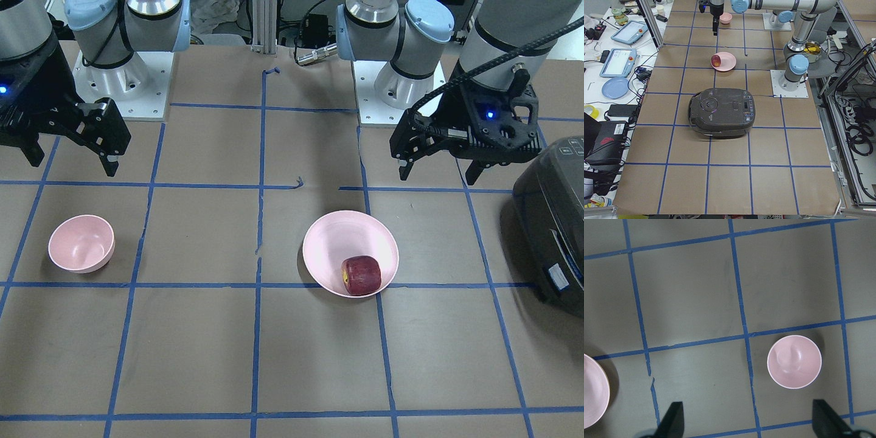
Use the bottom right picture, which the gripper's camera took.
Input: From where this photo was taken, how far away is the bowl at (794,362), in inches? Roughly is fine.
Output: It's about 20 in away.
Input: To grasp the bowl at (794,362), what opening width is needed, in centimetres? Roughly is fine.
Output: About 12 cm.
